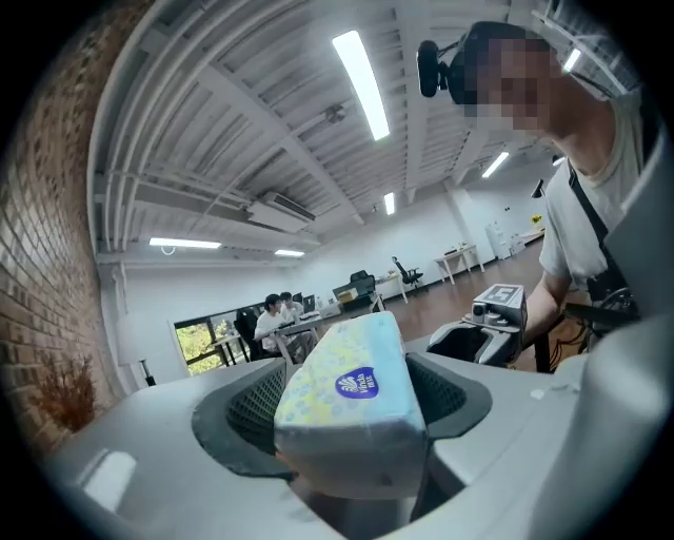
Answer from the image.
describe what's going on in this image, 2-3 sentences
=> A soft pack with a pale yellow and blue floral pattern sits between two dark, ribbed gripper fingers in the foreground. A person in a light t-shirt with a camera mounted on their head stands at the right, next to another gripper-like device. Behind them is a large room with desks, chairs and a couple of people seated at the left.
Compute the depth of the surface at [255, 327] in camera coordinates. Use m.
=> approximately 2.1 m
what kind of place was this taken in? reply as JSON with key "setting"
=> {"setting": "indoor open-plan office or workshop"}
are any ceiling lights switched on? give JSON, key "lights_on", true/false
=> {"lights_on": true}
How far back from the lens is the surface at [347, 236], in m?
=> approximately 4.7 m
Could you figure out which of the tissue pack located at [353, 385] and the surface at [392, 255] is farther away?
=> the surface at [392, 255]
